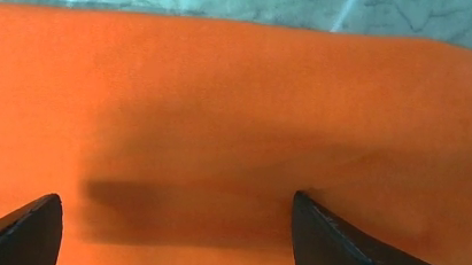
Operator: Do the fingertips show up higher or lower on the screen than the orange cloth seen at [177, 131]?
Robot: lower
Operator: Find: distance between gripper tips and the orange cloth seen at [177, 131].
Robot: around 2.5cm
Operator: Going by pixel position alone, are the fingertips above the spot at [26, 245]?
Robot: yes
